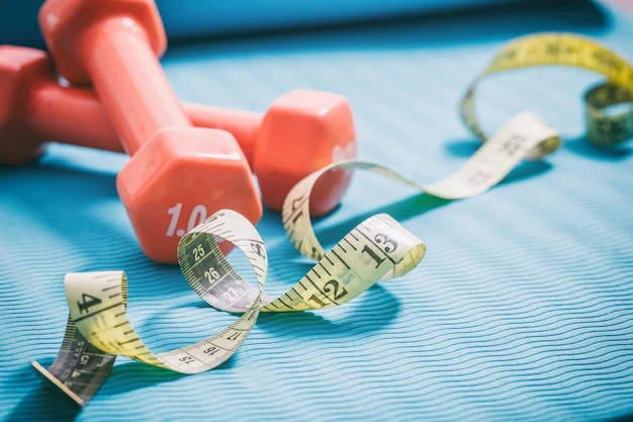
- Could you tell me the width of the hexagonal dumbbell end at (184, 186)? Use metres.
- 0.055 metres.
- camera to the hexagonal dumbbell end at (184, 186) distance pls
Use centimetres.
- 45.9 centimetres.
